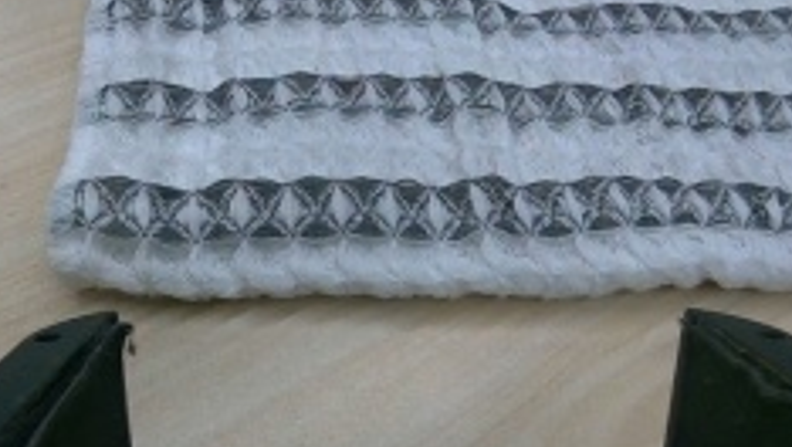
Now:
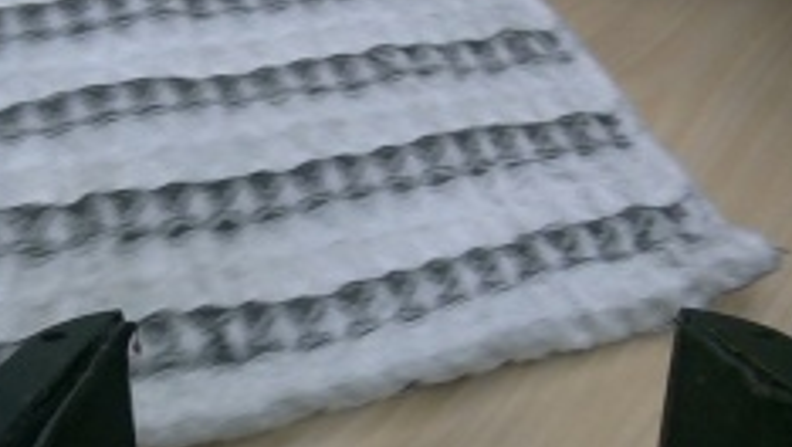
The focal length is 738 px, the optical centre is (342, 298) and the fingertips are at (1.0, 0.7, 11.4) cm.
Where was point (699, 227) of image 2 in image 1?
out of view
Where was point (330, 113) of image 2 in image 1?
out of view
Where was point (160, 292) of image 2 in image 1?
[699, 170]
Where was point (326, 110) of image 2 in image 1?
out of view
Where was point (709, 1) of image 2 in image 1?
out of view
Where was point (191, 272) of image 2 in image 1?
[724, 159]
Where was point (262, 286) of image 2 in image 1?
[782, 180]
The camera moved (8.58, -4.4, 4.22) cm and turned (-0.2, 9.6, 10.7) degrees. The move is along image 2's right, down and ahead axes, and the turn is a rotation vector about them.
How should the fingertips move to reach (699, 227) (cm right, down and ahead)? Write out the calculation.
In image 1: out of view, so can't triangulate
Depth by eye ~ 17.7 cm
Right of the camera = (x - centre x) * depth / focal length = (699 - 342) * 17.7 / 738 = 8.6 cm
Down from the camera = (y - centre y) * depth / focal length = (227 - 298) * 17.7 / 738 = -1.7 cm
Offset = (right, down, depth) - fingertips = (8.6, -1.7, 17.7) - (1.0, 0.7, 11.4) = (7.6, -2.4, 6.3) cm
Between the fingers? no
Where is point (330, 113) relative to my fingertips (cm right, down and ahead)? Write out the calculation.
In image 1: out of view, so can't triangulate
Depth by eye ~ 18.2 cm
Right of the camera = (x - centre x) * depth / focal length = (330 - 342) * 18.2 / 738 = -0.3 cm
Down from the camera = (y - centre y) * depth / focal length = (113 - 298) * 18.2 / 738 = -4.6 cm
Offset = (right, down, depth) - fingertips = (-0.3, -4.6, 18.2) - (1.0, 0.7, 11.4) = (-1.3, -5.3, 6.8) cm
Between the fingers? no
